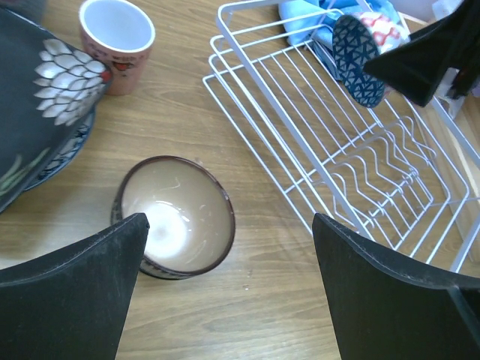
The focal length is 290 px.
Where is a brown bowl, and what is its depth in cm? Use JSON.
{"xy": [184, 202], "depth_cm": 30.0}
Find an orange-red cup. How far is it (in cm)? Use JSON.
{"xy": [117, 31], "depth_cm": 30.3}
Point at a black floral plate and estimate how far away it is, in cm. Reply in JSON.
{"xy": [52, 82], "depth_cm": 27.5}
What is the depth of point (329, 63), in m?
0.540
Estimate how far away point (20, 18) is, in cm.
27.7
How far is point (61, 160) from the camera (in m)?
0.249
